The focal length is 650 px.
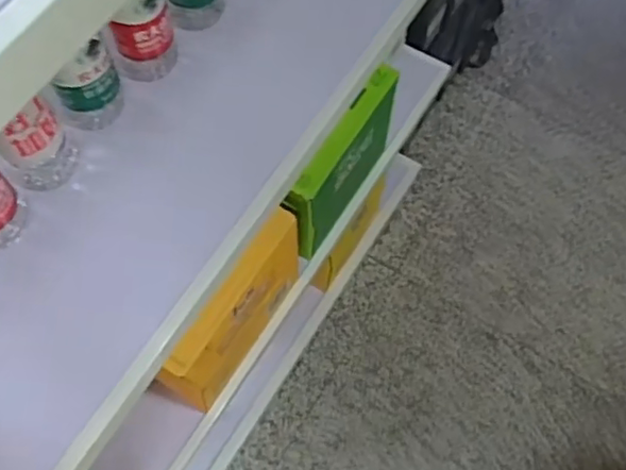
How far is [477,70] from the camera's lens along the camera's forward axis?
5.713 ft

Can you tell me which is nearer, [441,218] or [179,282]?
[179,282]

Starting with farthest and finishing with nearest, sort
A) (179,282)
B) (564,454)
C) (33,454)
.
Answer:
(564,454), (179,282), (33,454)

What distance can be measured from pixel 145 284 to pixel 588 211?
123.7cm

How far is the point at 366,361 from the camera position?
1.399 m

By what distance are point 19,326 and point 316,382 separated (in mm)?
846

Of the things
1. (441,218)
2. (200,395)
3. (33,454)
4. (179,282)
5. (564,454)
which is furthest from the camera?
(441,218)

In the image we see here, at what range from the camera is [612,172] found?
1.602 metres

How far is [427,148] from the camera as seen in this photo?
163.9 centimetres

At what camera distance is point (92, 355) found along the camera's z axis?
62.0 centimetres

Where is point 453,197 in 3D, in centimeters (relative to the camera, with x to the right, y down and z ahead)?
(33.6, -9.0, 157.0)

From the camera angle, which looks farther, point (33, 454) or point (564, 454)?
point (564, 454)

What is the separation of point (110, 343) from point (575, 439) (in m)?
1.074

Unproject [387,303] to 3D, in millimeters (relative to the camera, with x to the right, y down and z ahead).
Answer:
(164, 151, 1446)

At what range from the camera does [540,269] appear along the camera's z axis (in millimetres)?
1508

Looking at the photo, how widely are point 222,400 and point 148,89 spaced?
1.462ft

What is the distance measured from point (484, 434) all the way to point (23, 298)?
1.021 metres

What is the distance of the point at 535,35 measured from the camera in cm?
179.0

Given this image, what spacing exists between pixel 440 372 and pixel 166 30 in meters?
0.982

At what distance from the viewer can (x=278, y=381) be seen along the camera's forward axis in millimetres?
1322

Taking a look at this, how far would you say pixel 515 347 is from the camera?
4.653 ft

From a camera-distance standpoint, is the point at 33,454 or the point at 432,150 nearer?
the point at 33,454

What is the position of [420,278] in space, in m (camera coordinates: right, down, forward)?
(0.242, 0.097, 1.477)
